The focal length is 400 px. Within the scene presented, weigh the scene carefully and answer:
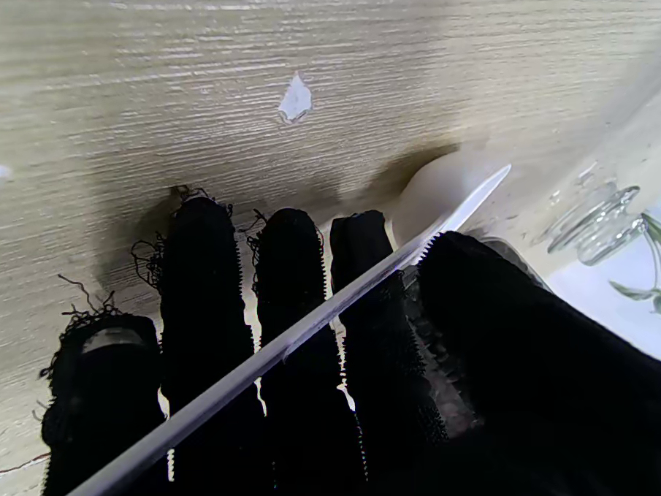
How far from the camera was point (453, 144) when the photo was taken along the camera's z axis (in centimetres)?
15.3

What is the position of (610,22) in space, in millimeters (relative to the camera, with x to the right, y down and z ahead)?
(100, -80, 143)

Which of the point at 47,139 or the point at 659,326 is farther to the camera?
the point at 659,326

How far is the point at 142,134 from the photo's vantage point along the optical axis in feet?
0.254

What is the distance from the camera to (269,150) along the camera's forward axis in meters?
0.101

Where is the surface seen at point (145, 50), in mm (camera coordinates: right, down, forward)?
(-31, -33, 65)

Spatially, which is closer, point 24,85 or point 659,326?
point 24,85

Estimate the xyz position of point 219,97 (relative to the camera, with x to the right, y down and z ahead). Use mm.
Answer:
(-23, -31, 81)

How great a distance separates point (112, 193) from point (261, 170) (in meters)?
0.037

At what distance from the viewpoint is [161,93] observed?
2.88 inches

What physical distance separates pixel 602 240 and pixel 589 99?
23.3 cm

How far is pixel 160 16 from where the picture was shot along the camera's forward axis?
0.206ft

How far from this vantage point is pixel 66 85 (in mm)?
63

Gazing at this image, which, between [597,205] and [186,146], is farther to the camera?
[597,205]

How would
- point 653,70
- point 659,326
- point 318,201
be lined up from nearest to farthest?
point 318,201 → point 653,70 → point 659,326

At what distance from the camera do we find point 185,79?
0.073m

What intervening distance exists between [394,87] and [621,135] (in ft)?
0.789

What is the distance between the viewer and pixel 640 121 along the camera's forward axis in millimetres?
267

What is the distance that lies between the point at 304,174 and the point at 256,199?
16mm

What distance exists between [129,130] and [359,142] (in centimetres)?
6.5

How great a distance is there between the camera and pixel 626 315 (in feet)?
2.672

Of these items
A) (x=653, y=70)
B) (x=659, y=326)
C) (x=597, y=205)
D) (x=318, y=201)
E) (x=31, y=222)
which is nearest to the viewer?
(x=31, y=222)

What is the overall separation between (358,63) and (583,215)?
0.352 m
